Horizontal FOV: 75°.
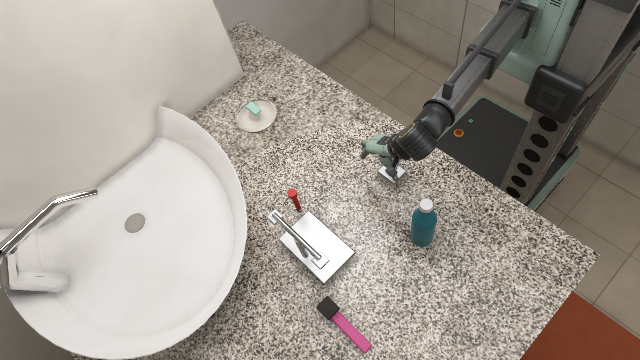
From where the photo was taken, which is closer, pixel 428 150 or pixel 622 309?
pixel 428 150

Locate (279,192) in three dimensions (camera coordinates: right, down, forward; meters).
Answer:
(-0.130, 0.040, 1.349)

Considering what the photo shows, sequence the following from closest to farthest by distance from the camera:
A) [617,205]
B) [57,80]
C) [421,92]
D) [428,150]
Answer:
[428,150]
[57,80]
[617,205]
[421,92]

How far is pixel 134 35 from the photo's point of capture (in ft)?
4.066

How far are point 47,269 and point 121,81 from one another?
2.077 feet

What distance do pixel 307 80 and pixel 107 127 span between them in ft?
2.323

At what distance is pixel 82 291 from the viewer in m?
1.271

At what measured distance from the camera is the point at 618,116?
2.004 meters

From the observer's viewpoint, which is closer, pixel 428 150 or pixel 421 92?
pixel 428 150

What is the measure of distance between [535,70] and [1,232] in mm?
1712

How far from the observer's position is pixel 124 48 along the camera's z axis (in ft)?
4.071

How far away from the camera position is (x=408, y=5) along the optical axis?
254.6cm

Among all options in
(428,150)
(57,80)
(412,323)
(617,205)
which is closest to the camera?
(428,150)

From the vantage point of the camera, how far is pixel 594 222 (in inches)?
79.67

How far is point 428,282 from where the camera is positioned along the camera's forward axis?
44.66 inches

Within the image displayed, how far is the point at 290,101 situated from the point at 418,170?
1.771 feet

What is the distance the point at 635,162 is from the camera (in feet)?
6.919

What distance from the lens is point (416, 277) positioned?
1.146m

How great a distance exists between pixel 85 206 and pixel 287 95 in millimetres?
801

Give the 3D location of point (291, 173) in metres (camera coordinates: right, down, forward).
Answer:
(-0.094, -0.021, 1.378)

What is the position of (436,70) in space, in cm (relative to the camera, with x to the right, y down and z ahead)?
(73.9, -69.4, 265.4)

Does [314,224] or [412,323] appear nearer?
[412,323]

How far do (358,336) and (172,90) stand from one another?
100.7cm
